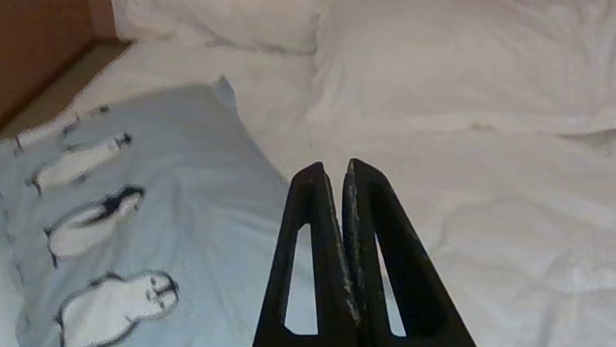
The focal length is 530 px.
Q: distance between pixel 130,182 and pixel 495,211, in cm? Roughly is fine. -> 52 cm
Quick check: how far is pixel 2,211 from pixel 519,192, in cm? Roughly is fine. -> 72 cm
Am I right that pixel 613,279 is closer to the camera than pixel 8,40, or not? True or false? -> True
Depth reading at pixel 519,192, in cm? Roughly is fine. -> 82 cm
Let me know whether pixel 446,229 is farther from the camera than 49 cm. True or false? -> True
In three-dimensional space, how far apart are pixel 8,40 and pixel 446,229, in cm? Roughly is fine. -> 180 cm
